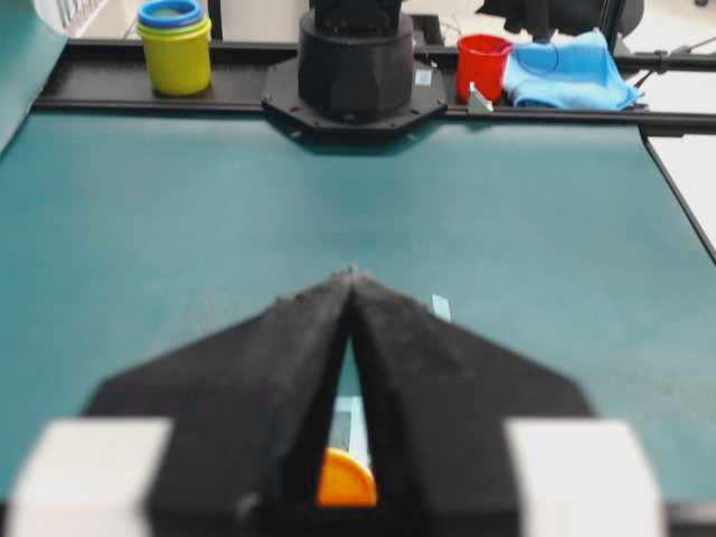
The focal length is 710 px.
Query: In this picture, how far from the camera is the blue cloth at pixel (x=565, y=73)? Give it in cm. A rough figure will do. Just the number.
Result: 90
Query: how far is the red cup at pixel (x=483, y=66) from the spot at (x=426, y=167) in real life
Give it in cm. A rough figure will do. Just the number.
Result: 17
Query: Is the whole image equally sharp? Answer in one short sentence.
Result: No, the gripper fingers in the foreground are blurry while the table and the things at the back are sharper.
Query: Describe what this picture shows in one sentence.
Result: A dark gripper with whitish parts at its sides hangs over a teal tabletop with an orange object partly hidden below it, while a black robot base, stacked yellow and blue cups, a red cup and a blue cloth are at the far edge.
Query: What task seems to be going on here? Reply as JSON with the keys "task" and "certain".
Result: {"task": "the gripper seems to be reaching toward a round orange object on the table", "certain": false}
